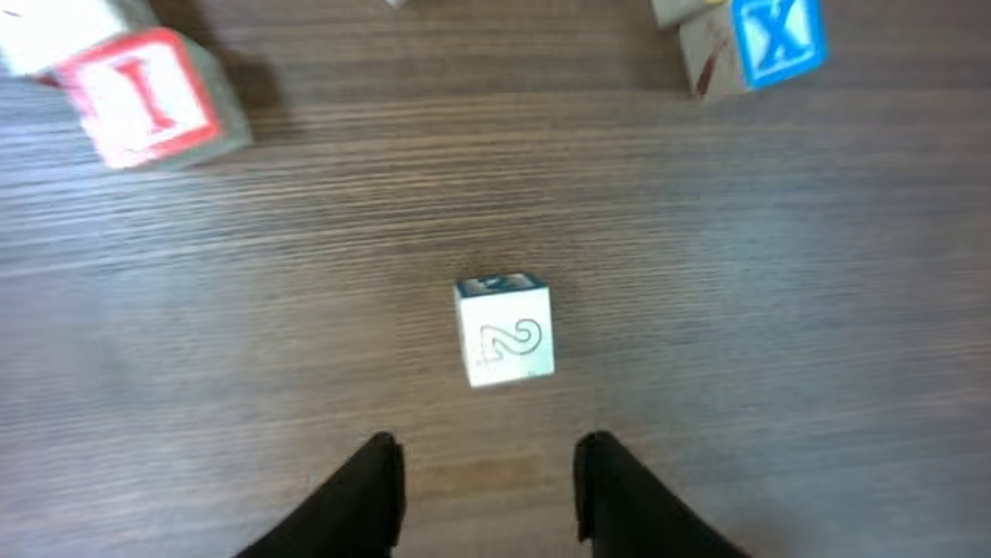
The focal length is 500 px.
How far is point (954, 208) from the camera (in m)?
0.218
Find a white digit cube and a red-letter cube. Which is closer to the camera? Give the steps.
White digit cube: at (507, 329), depth ~ 16.5 cm
Red-letter cube: at (147, 95), depth ~ 13.6 cm
Compare the depths: 13.6 < 16.5
Closer: red-letter cube
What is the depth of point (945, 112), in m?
0.208
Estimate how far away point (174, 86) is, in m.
0.136
